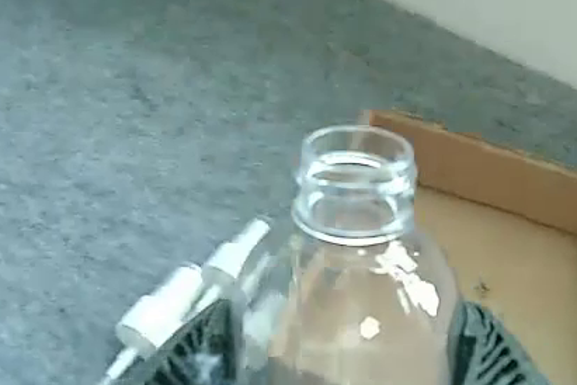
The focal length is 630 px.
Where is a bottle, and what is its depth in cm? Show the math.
Location: (341, 378)
Opposite edges: (242, 324), (446, 345)
Size in the image = √((446 - 242)² + (345 - 324)²) = 205 px
True size ≈ 3.7 cm
Depth = focal length × true size / size in the image = 630 × 3.7 / 205 = 11.4 cm
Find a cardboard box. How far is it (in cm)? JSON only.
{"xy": [548, 242], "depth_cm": 34.6}
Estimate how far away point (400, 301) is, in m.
0.110
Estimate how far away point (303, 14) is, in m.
0.447
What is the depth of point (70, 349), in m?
0.268
